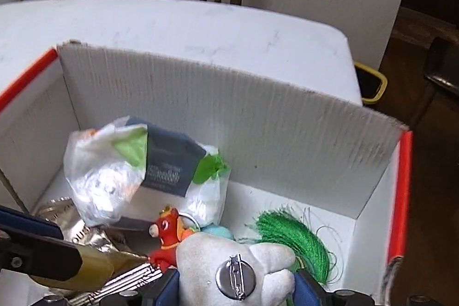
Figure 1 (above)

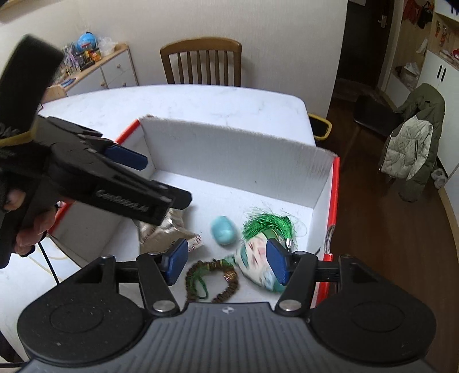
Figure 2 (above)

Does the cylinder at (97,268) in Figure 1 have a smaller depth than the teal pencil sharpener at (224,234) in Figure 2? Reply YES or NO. YES.
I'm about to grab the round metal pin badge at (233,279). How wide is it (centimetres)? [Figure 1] Approx. 1.7 centimeters.
